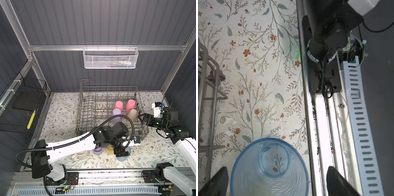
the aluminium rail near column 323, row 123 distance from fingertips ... 0.220 m
